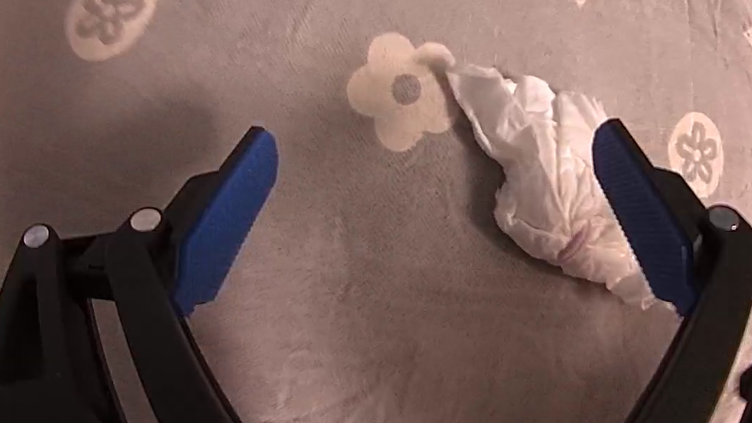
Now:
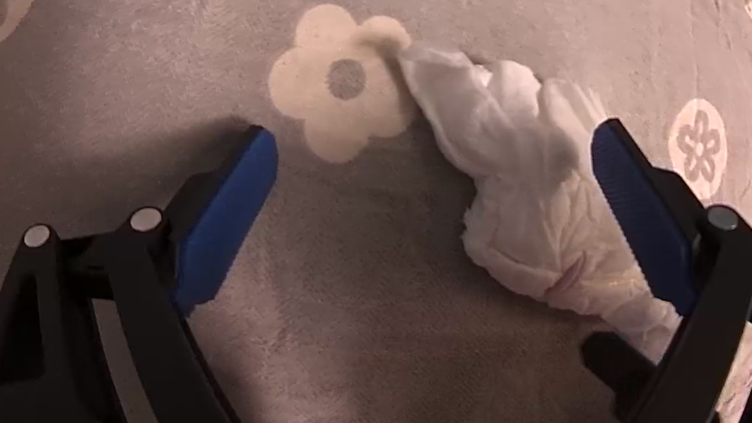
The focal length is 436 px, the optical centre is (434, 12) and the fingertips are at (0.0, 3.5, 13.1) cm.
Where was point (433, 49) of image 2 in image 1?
[473, 65]
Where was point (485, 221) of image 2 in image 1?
[510, 197]
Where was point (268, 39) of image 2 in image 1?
[347, 57]
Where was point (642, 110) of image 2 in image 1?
[642, 121]
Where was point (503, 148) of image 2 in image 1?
[524, 139]
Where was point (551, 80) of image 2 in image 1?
[564, 92]
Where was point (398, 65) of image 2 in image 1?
[446, 78]
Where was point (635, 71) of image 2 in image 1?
[637, 88]
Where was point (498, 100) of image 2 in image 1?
[521, 102]
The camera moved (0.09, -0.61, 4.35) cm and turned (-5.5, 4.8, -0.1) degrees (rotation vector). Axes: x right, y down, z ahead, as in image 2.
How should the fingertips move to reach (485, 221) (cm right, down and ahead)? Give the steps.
Same point in image 1: (510, 197)
Lens distortion: noticeable, but triangulation still works here
Corrected for the turn = (510, 197) rotated by (5.5, -4.8, 0.1) degrees = (471, 148)
Disparity in y = 148 - 221 = -73 px
Pixels from centre = 148 - 12 = 136 px
Depth = (focal length × move down - pixels from centre × move ahead) / disparity = (436 × (-0.61) - 136 × 4.35) / (-73) = (-265.96 - 591.6) / (-73) = -857.56 / (-73) = 11.7 cm
Right of the camera ≈ 1.5 cm
Down from the camera ≈ 6.1 cm
Offset = (right, down, depth) - fingertips = (1.5, 6.1, 11.7) - (0.0, 3.5, 13.1) = (1.5, 2.6, -1.4) cm
Is that point where the fingertips would close? no
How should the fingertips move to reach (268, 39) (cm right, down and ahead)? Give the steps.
Same point in image 1: (347, 57)
Lens distortion: too large to triangulate
Depth ≈ 12.4 cm
Right of the camera ≈ -5.0 cm
Down from the camera ≈ 0.8 cm
Offset = (right, down, depth) - fingertips = (-5.0, 0.8, 12.4) - (0.0, 3.5, 13.1) = (-5.0, -2.7, -0.7) cm
Is that point where the fingertips would close? no
